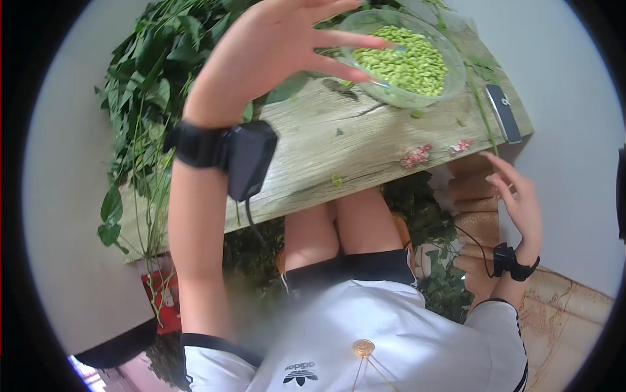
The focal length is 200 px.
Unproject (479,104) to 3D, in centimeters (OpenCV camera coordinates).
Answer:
(31.1, -18.4, 28.8)

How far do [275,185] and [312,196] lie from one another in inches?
2.45

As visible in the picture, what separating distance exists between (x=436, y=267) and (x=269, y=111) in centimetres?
115.3

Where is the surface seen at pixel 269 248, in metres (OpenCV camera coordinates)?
(-0.284, 0.264, 0.946)

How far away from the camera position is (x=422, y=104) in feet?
1.01

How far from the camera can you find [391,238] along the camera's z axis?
48.6 cm

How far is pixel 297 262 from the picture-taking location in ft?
1.62

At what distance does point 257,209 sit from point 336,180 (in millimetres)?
133

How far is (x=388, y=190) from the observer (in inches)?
41.80

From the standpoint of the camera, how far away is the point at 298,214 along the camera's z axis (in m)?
0.48

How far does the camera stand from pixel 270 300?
0.89m

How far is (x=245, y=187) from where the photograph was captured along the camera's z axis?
156 mm

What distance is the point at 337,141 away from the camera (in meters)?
0.31

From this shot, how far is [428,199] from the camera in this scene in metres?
1.02

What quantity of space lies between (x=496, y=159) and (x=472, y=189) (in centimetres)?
69.8

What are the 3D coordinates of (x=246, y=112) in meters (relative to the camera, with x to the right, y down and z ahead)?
(-0.138, -0.140, 0.304)
